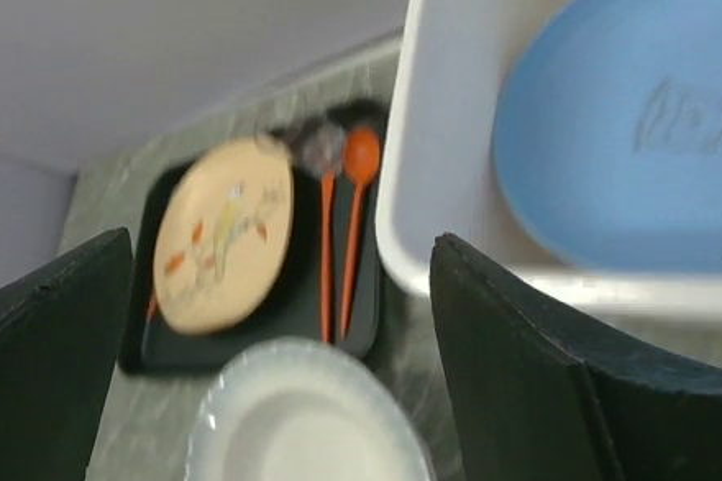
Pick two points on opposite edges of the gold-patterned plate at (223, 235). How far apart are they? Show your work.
True size: about 20.5 cm
Edges: (191, 334), (257, 134)
Size in the image = sqrt((257 - 191)^2 + (334 - 134)^2) = 211 px
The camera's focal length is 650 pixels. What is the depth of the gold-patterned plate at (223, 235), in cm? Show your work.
Distance from the camera = focal length * true size / size in the image = 650 * 20.5 / 211 = 63.2 cm
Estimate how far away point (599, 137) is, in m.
0.360
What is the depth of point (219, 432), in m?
0.470
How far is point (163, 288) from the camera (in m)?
0.670
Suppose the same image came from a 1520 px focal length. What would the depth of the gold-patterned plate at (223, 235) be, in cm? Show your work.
Distance from the camera = focal length * true size / size in the image = 1520 * 20.5 / 211 = 147.7 cm
